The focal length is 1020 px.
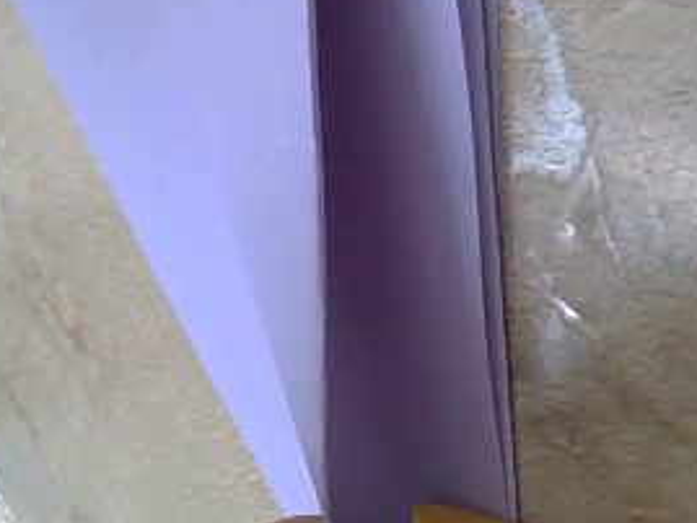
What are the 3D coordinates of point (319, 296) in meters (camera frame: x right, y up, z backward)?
(-0.003, -0.003, -0.096)

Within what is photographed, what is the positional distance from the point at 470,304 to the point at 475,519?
0.068ft

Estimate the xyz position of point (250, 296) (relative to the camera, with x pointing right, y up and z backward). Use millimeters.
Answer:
(-10, -4, -109)

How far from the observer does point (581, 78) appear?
0.218ft

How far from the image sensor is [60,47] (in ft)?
0.421

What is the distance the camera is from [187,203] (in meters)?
0.114

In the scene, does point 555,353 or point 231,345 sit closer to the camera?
point 555,353

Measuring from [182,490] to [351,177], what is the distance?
0.233 ft

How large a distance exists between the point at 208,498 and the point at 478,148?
0.078 metres

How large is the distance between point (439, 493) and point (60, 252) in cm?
8.2

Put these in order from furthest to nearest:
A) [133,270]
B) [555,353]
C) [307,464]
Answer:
1. [133,270]
2. [307,464]
3. [555,353]

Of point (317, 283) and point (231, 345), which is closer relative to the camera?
point (317, 283)

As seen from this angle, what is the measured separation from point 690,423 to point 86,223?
0.306 ft

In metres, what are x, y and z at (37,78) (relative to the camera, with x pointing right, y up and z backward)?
(-0.042, 0.025, -0.138)

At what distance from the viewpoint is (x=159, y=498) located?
5.87 inches

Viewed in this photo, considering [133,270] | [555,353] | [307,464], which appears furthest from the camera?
[133,270]

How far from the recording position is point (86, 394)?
161mm

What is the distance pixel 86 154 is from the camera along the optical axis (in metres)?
0.133

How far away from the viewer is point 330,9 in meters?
0.081

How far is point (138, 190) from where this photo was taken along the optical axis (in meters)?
0.123

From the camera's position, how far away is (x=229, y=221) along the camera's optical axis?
0.352 ft
